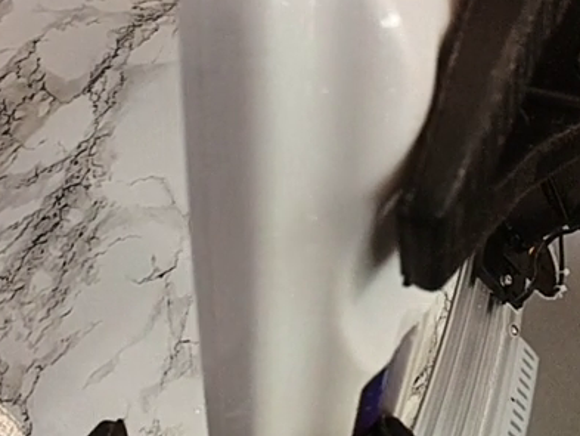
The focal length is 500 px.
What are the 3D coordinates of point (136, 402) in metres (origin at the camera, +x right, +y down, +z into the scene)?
(-0.074, 0.092, 0.228)

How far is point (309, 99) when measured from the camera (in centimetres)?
4.4

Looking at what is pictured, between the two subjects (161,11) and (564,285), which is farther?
(564,285)

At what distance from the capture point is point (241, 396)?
2.39 inches

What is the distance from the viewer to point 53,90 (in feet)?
0.902

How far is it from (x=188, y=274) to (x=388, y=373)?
0.208 m

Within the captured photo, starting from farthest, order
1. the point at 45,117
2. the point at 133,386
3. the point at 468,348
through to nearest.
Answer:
1. the point at 468,348
2. the point at 45,117
3. the point at 133,386

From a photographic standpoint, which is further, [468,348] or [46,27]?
[468,348]

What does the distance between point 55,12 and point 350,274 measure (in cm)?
33.3

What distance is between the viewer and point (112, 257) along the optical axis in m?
0.254

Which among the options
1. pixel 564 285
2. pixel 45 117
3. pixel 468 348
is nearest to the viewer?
pixel 45 117

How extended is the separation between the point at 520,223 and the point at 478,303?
0.097 m

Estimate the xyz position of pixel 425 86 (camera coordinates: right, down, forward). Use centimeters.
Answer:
(1.4, -1.3, 4.9)

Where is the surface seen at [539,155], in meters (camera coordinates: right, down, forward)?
(0.040, -0.009, 0.073)

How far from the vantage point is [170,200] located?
290 millimetres

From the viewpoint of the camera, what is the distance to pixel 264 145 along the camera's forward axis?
0.146 feet

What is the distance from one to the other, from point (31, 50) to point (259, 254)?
0.983ft

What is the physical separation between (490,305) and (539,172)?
383 millimetres

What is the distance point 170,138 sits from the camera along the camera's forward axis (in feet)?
1.017

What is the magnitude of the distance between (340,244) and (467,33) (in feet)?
0.090

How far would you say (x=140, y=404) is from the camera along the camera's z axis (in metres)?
0.228

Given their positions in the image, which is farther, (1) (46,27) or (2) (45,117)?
(1) (46,27)

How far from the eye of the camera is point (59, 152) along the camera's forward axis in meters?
0.261
